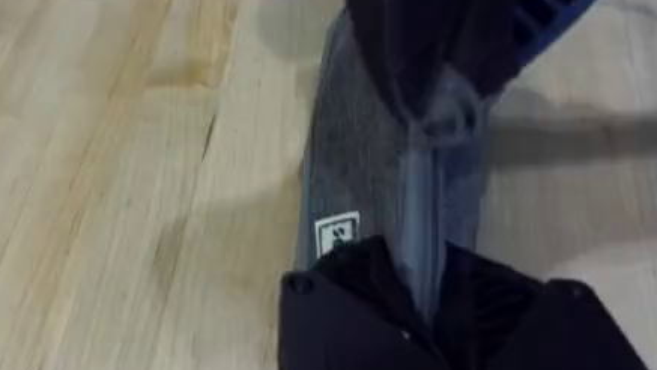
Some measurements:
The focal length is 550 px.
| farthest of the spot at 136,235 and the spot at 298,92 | spot at 298,92 |
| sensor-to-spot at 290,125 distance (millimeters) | 306 |
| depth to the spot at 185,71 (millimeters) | 326 |
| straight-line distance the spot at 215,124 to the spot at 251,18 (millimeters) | 84 |
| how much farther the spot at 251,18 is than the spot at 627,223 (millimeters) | 71 |
